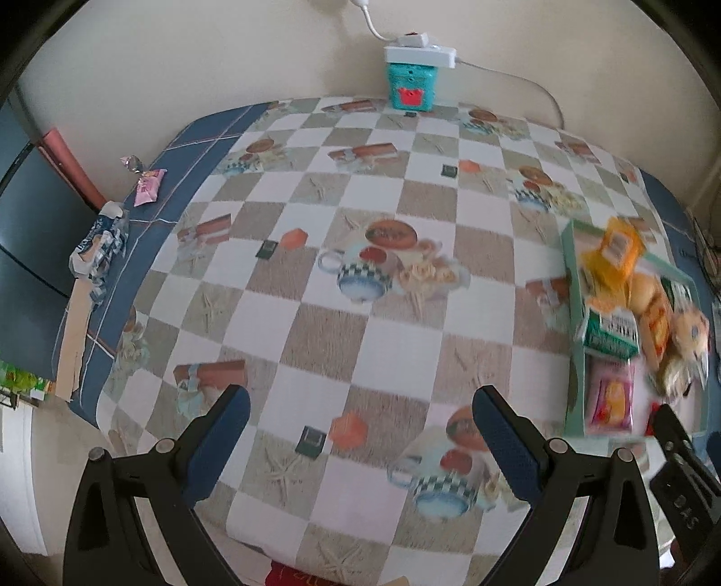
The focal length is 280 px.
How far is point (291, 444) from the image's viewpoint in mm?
204

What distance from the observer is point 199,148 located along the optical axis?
429 millimetres

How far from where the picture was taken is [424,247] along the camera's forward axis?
267 millimetres

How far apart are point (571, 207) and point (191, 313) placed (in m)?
0.491

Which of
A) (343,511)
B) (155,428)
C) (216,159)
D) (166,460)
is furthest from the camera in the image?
(216,159)

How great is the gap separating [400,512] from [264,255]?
279 mm

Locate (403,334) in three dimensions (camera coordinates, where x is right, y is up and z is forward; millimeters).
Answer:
(38, -21, 234)

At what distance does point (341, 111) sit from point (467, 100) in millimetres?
242

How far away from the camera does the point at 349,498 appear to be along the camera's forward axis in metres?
0.181

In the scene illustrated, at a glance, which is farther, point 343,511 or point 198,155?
point 198,155

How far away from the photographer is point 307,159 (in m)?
0.349

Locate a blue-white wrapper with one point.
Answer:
[97,250]

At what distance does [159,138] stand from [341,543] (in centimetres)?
104.5

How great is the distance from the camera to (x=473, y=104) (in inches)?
15.26

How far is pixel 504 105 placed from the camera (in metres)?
0.364

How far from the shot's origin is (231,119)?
1.516 ft

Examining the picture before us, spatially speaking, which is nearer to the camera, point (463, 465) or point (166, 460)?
point (166, 460)

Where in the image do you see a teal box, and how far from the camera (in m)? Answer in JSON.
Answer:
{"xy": [412, 88], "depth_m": 0.342}

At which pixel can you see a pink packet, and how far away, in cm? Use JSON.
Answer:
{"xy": [149, 187], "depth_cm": 35.7}

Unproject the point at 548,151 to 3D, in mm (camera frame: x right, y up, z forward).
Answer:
(312, 261, 322)
